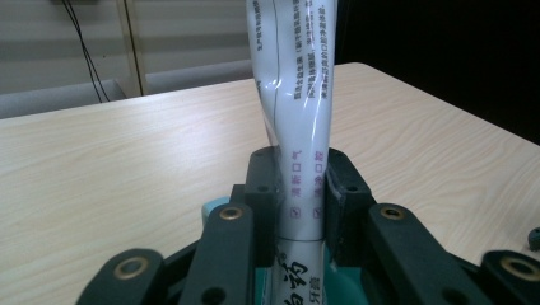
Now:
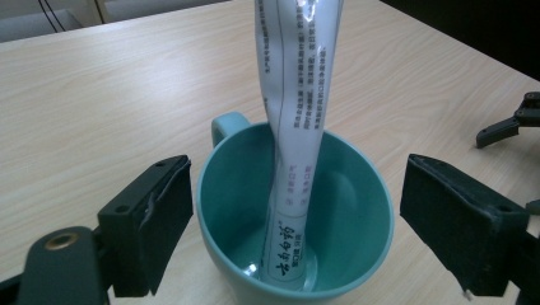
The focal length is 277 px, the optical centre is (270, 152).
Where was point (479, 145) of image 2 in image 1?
[532, 247]
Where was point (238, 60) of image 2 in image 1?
[255, 136]
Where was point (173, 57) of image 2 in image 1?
[190, 132]
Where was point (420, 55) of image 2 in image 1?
[447, 135]
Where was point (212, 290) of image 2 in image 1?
out of view
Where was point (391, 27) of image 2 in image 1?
[413, 106]
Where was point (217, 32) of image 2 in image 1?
[237, 108]
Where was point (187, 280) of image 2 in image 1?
out of view
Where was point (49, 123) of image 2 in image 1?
[51, 197]
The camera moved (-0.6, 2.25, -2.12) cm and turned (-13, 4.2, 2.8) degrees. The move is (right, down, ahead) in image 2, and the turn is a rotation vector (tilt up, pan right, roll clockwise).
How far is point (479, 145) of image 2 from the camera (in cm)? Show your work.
Same point in image 1: (532, 247)
Lens distortion: small
Corrected for the turn = (532, 247) rotated by (13, -4.2, -2.8) degrees = (489, 166)
Parallax in y = 166 − 145 = 21 px
Pixels from centre = 166 − 152 = 14 px
Depth = (focal length × move down − pixels from centre × move ahead) ÷ parallax = (277 × 2.25 − 14 × (-2.12)) ÷ 21 = (623.25 − (-29.68)) ÷ 21 = 652.93 ÷ 21 = 31.1 cm
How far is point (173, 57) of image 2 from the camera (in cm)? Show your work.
Same point in image 1: (190, 132)
Lens distortion: small
Corrected for the turn = (190, 132) rotated by (13, -4.2, -2.8) degrees = (161, 70)
Parallax in y = 70 − 57 = 13 px
Pixels from centre = 70 − 152 = -82 px
Depth = (focal length × move down − pixels from centre × move ahead) ÷ parallax = (277 × 2.25 − (-82) × (-2.12)) ÷ 13 = (623.25 − 173.84) ÷ 13 = 449.41 ÷ 13 = 34.6 cm
